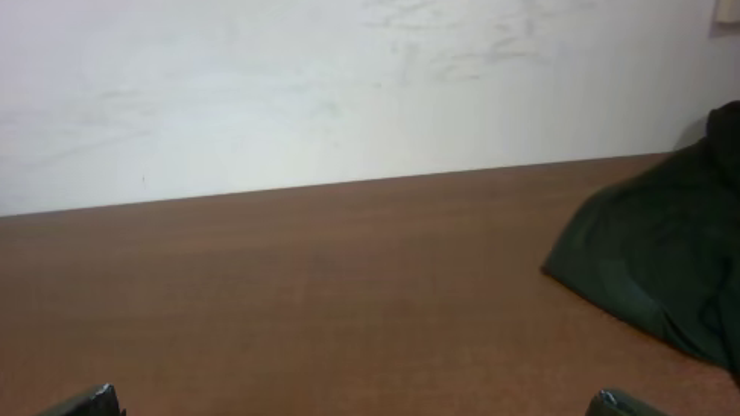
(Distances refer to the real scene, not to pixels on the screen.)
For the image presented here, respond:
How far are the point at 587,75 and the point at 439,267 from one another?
0.304 meters

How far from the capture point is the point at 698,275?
373mm

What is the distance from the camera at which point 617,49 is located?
0.555 metres

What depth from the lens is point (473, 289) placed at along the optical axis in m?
0.402

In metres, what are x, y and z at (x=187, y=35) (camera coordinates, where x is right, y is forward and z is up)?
(-0.210, 0.568, 0.198)

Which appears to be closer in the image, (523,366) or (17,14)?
(523,366)

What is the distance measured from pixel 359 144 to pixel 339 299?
260 mm

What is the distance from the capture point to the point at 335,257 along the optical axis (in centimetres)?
47.0

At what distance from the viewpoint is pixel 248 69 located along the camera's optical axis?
583 mm

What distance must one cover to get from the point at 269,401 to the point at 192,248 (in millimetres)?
252

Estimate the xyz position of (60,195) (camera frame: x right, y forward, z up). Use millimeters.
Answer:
(-430, 666, 18)

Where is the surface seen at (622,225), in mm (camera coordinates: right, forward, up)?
(226, 448, -16)

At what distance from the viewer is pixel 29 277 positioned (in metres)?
0.508

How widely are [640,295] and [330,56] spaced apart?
399mm

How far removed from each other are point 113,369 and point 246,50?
375 millimetres

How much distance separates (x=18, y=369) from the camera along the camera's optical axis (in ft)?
1.228

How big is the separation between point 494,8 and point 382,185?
0.232 m

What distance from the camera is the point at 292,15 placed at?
1.819 feet

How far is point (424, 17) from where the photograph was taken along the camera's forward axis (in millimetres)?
549

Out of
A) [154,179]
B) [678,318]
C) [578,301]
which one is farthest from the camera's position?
[154,179]

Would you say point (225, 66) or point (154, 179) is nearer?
point (225, 66)

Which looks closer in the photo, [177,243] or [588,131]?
[177,243]

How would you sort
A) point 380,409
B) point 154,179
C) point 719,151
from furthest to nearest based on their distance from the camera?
point 154,179 → point 719,151 → point 380,409
